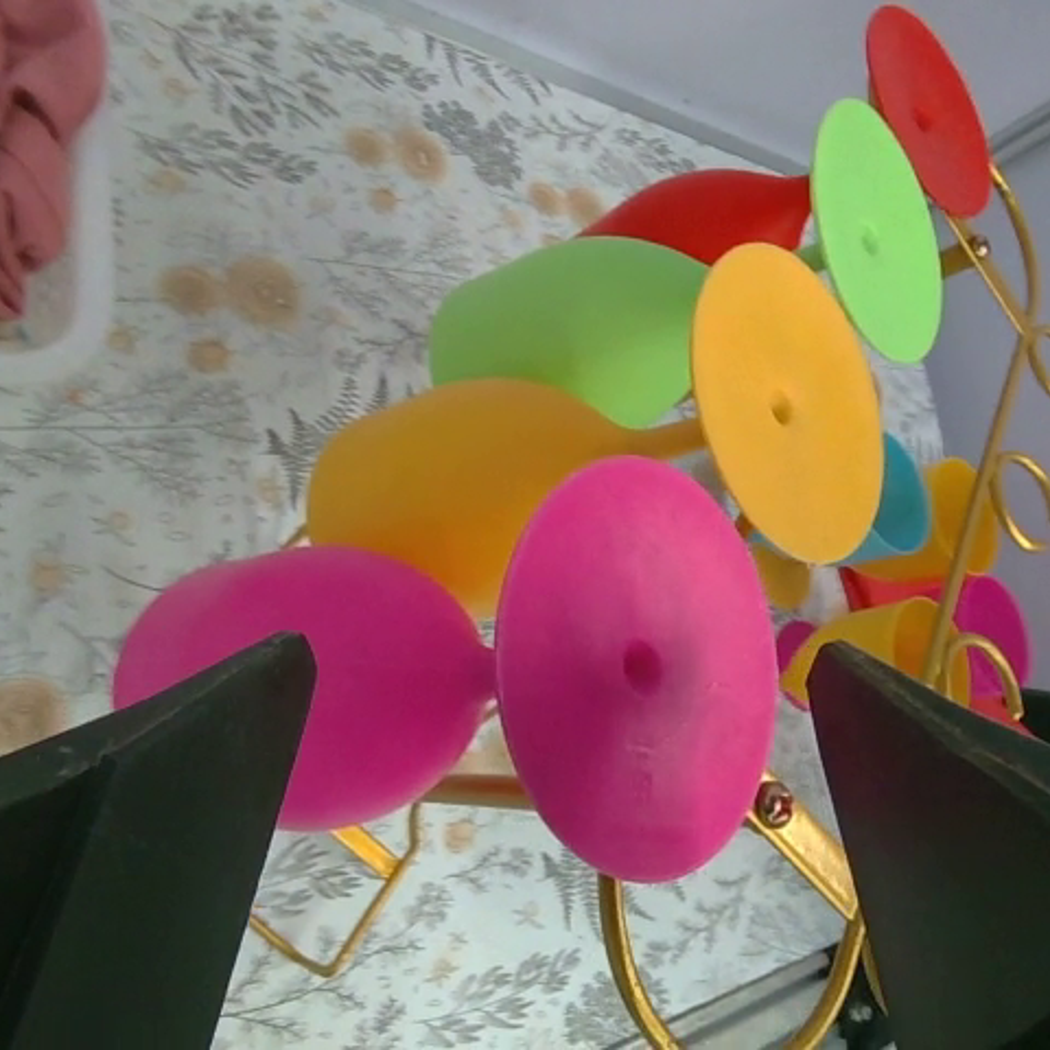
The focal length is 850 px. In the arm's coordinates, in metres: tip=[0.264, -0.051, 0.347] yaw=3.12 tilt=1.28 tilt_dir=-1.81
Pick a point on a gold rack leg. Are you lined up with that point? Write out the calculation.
Gold rack leg: at (386, 869)
Spot straight below the gripper: (547, 643)
Gap right in the image: about 0.111 m, ignoring height (the point only appears left of the landing spot because of the viewpoint)
Gap up in the image: about -0.051 m
Image right, in the arm's axes = (cos(yaw), sin(yaw)) = (cos(3.12), sin(3.12)) = (-1.000, 0.022)
Image up, in the arm's axes = (-sin(yaw), cos(yaw)) = (-0.022, -1.000)
Move = gap right * image right + gap up * image up = 0.111 * (-1.000, 0.022) + (-0.051) * (-0.022, -1.000) = (-0.110, 0.053) m
Goal = tip + move = (0.264, -0.051) + (-0.110, 0.053) = (0.154, 0.002) m
Length of the move = sqrt((-0.110)^2 + 0.053^2) = 0.122 m
Lined up (within 0.02 m)? 0.122 >= 0.02, so no
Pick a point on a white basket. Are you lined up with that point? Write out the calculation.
White basket: at (71, 294)
Spot straight below the gripper: (547, 643)
Gap right in the image: about -0.074 m
Gap up in the image: about 0.172 m
Image right, in the arm's axes = (cos(yaw), sin(yaw)) = (cos(3.12), sin(3.12)) = (-1.000, 0.022)
Image up, in the arm's axes = (-sin(yaw), cos(yaw)) = (-0.022, -1.000)
Move = gap right * image right + gap up * image up = -0.074 * (-1.000, 0.022) + 0.172 * (-0.022, -1.000) = (0.070, -0.174) m
Goal = tip + move = (0.264, -0.051) + (0.070, -0.174) = (0.334, -0.225) m
Length of the move = sqrt(0.070^2 + (-0.174)^2) = 0.188 m
Lined up (within 0.02 m)? 0.188 >= 0.02, so no
